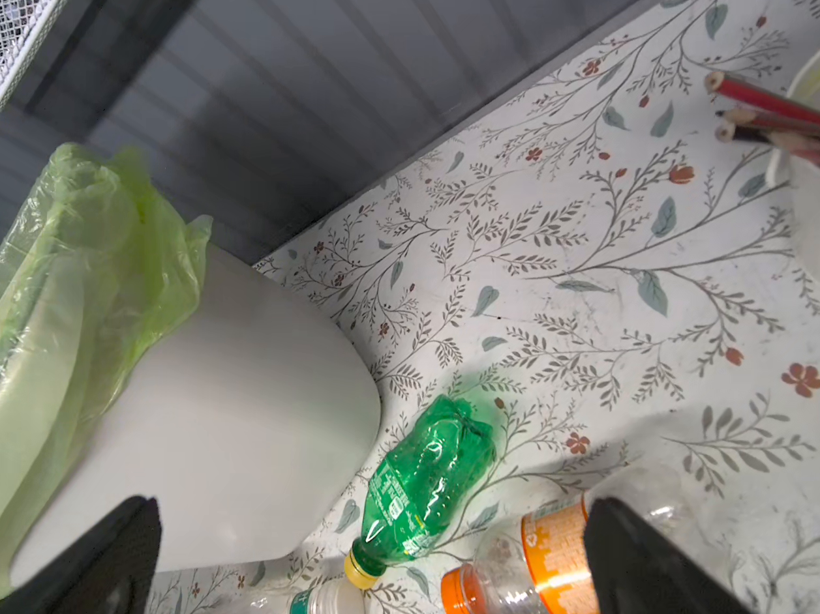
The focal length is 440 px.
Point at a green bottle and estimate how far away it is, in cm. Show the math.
Pixel: (442, 457)
Edges: (379, 465), (451, 517)
Apparent span = sqrt((451 - 379)^2 + (517 - 465)^2) = 89 px
Physical span ≈ 6.6 cm
Distance from the camera = focal length * physical span / apparent span = 440 * 6.6 / 89 = 32.6 cm
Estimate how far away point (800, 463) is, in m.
0.23
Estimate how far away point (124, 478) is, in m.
0.26
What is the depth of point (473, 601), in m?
0.27
